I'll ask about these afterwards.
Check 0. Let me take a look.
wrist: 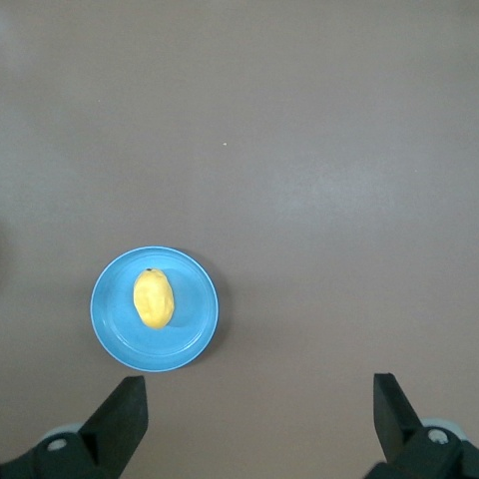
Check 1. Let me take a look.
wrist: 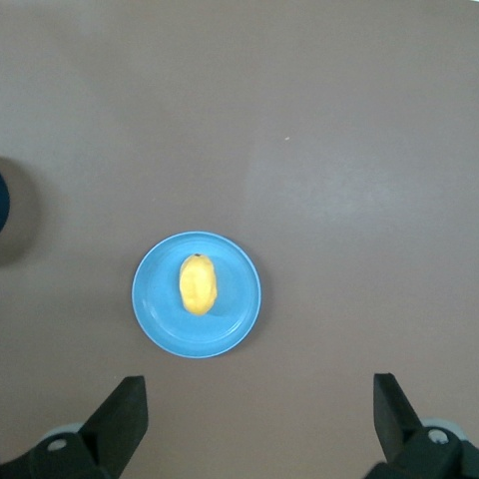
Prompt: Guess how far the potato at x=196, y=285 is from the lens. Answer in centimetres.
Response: About 55.5 centimeters.

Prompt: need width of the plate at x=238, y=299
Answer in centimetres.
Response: About 19.8 centimeters.

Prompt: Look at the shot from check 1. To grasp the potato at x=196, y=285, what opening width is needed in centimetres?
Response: About 5.4 centimeters.

